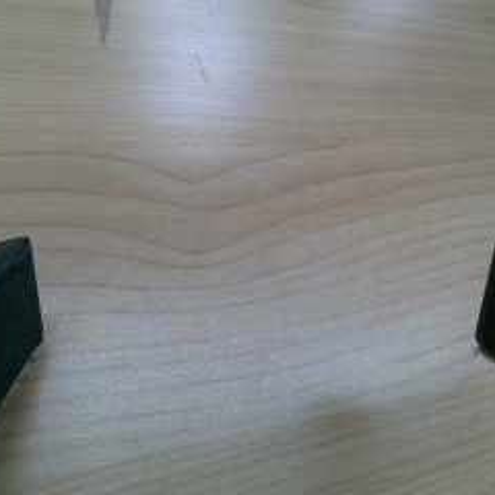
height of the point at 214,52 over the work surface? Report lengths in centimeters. Roughly 0.0 centimeters.
